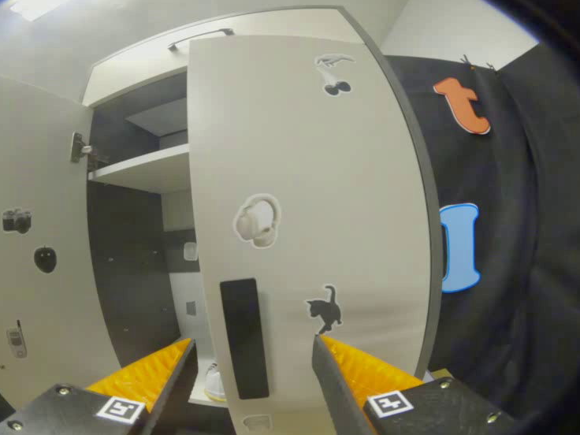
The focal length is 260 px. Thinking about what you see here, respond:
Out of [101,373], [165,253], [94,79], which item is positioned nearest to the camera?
[101,373]

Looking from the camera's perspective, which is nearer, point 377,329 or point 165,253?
point 377,329

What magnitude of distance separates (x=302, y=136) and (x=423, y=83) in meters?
0.798

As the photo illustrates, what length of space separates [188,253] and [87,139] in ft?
1.244

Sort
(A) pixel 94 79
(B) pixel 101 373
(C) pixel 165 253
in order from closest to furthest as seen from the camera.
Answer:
(B) pixel 101 373 < (A) pixel 94 79 < (C) pixel 165 253

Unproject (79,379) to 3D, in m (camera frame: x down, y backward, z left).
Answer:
(0.264, -0.193, 0.294)

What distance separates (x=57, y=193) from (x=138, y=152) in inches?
10.51

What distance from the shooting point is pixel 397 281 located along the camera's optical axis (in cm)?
25.1

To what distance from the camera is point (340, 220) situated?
0.828 feet

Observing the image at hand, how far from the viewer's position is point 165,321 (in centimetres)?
49.5

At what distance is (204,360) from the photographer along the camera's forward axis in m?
0.430

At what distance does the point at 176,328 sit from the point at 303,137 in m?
0.577

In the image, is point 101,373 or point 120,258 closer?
point 101,373

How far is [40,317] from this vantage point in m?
0.176

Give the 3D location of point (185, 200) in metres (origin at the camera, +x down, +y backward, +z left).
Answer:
(-0.050, -0.581, 0.254)

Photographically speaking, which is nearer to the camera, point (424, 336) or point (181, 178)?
point (424, 336)

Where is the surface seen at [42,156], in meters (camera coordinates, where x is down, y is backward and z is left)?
(-0.113, -0.220, 0.341)

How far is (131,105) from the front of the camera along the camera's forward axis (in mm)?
385

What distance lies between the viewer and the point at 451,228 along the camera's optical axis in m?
0.653

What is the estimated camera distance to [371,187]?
0.846ft

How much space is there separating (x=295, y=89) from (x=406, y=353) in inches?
14.78

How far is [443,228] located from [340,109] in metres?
0.591

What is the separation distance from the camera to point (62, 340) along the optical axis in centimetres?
19.8
